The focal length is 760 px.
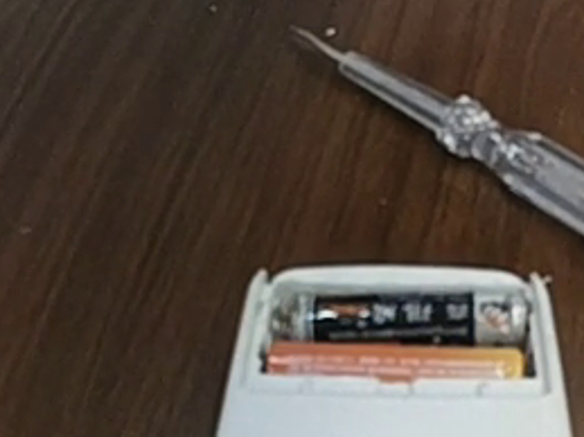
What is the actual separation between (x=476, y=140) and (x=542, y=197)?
2.2 centimetres

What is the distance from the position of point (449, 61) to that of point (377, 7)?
0.03 m

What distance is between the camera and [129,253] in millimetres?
171

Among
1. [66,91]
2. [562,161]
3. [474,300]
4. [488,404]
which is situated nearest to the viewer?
[488,404]

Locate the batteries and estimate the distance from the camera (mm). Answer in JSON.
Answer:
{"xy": [402, 336], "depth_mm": 128}

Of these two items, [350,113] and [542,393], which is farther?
[350,113]

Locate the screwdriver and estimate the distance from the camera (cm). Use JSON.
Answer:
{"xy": [537, 163], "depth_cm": 15.7}

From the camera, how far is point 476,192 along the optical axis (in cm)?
16.4

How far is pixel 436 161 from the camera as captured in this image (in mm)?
172

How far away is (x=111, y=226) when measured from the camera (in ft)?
0.58

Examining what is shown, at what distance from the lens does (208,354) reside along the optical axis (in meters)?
0.15

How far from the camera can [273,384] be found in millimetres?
119

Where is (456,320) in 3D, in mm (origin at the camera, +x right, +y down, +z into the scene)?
(28, 18, 128)

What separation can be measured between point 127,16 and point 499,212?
0.462 ft

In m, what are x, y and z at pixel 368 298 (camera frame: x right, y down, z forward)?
(0.014, 0.014, 0.134)

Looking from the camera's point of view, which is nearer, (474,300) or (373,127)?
(474,300)

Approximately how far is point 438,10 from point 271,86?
0.178 feet

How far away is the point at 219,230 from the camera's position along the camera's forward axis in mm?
170

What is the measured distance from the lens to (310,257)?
0.526 feet
